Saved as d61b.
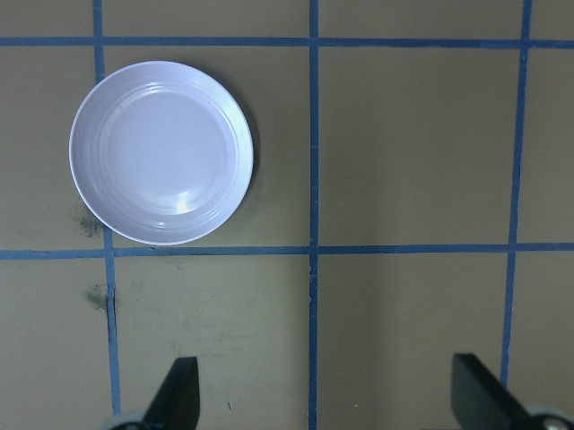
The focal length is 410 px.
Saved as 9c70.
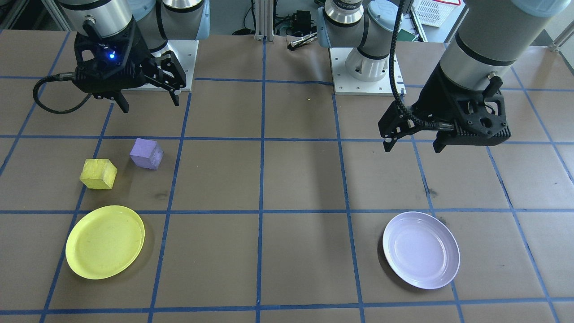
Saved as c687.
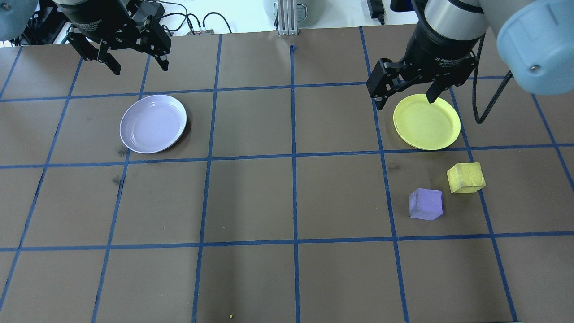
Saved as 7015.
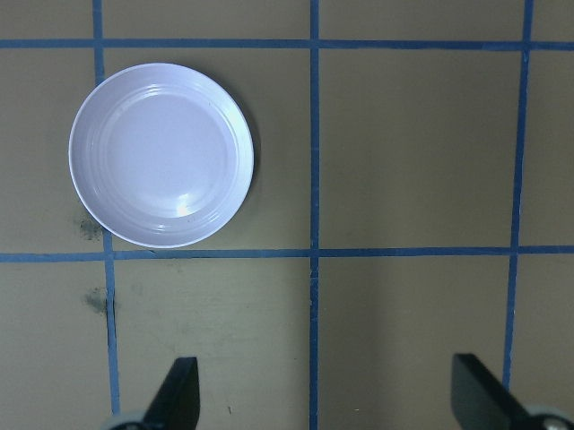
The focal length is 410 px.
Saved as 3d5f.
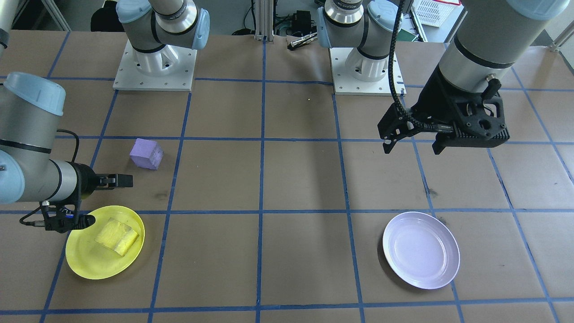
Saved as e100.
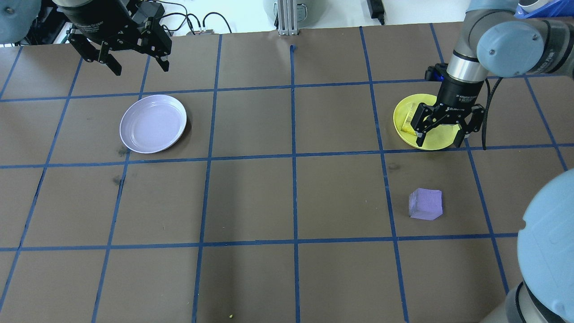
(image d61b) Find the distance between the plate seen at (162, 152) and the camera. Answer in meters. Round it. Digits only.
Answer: 0.47
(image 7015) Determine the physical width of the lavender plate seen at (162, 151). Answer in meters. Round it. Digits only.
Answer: 0.20
